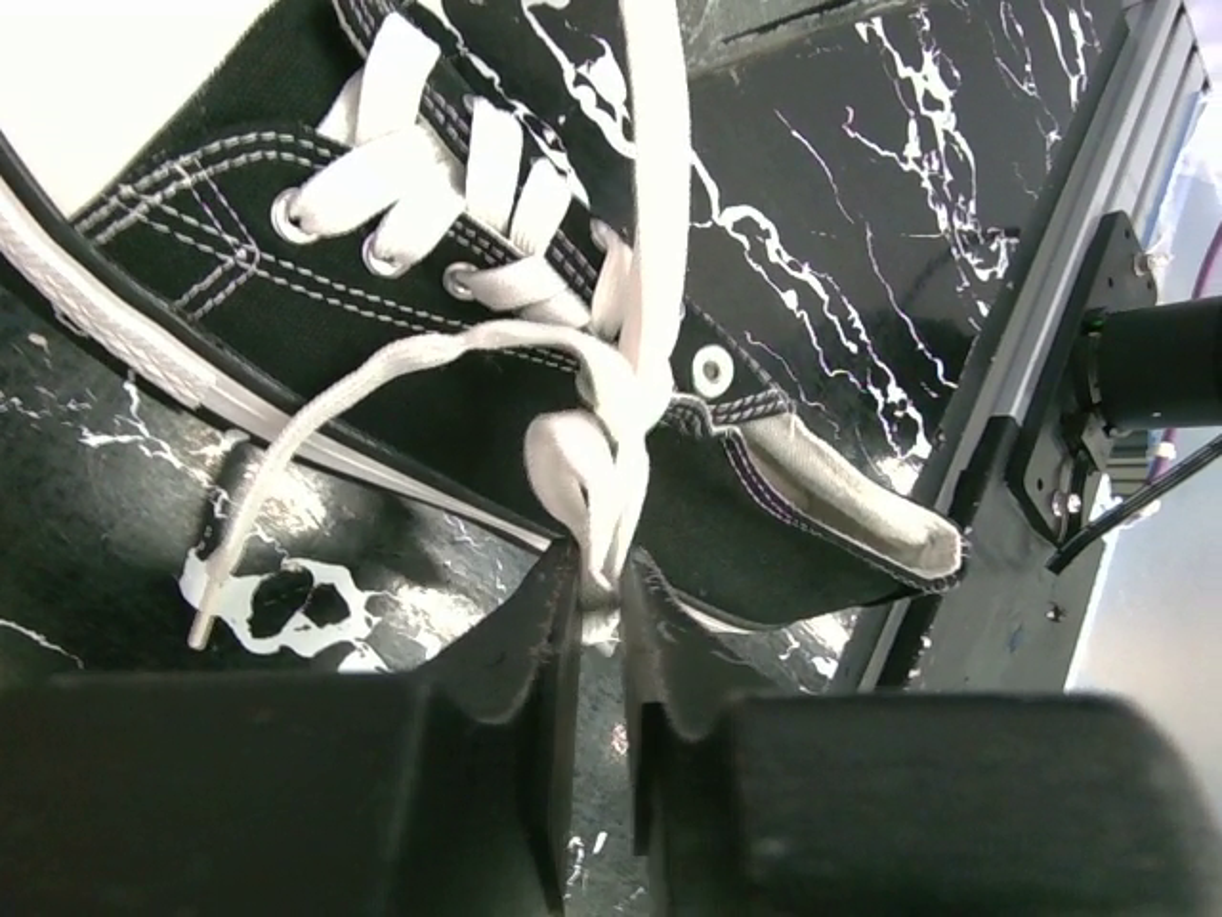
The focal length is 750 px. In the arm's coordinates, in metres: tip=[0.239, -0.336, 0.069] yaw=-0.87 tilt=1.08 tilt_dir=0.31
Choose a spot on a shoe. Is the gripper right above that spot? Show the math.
Shoe: at (337, 224)
Where the gripper would land: (477, 552)
Gap right in the picture ≈ -0.053 m
Gap up in the picture ≈ 0.059 m
Picture right, in the arm's axes = (cos(yaw), sin(yaw)) = (cos(-0.87), sin(-0.87)) = (0.645, -0.764)
Picture up, in the arm's axes = (-sin(yaw), cos(yaw)) = (0.764, 0.645)
Move = gap right × picture right + gap up × picture up = -0.053 × (0.645, -0.764) + 0.059 × (0.764, 0.645) = (0.011, 0.079) m
New position = tip + move = (0.239, -0.336) + (0.011, 0.079) = (0.250, -0.257) m
Length of the move = √(0.011² + 0.079²) = 0.080 m
Lined up (within 0.02 m)? 0.080 ≥ 0.02, so no
